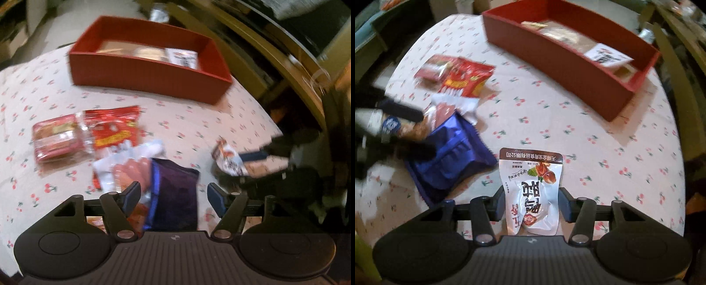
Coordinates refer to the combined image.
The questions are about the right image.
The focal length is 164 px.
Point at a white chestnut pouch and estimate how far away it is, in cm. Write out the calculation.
Position in the image: (533, 188)
Opposite edges: (526, 229), (531, 150)
Size in pixels = √((531 − 526)² + (229 − 150)²) = 79 px
True size ≈ 7.3 cm
Depth = focal length × true size / size in pixels = 164 × 7.3 / 79 = 15.2 cm
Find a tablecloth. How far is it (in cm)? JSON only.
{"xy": [574, 114], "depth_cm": 20.8}
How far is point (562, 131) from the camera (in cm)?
19.9
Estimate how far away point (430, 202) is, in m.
0.147
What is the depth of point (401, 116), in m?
0.126
